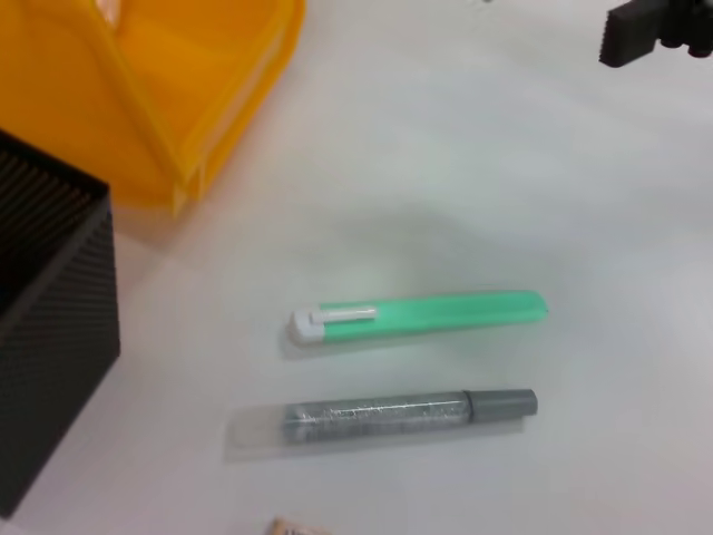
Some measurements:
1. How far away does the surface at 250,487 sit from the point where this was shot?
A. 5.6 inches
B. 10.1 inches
B
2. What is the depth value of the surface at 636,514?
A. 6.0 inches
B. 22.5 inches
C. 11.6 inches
C
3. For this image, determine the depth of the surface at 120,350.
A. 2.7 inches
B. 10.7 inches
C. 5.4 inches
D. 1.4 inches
B
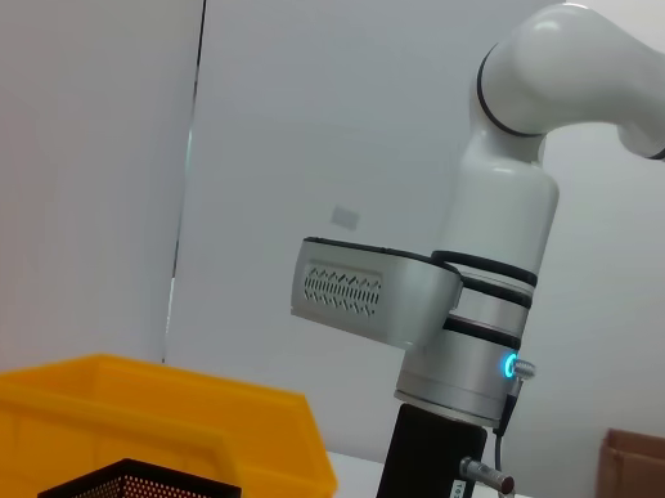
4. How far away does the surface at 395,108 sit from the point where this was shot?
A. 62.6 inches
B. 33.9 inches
B
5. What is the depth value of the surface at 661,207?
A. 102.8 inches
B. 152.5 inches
A
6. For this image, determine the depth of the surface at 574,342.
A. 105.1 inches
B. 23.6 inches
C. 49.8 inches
A
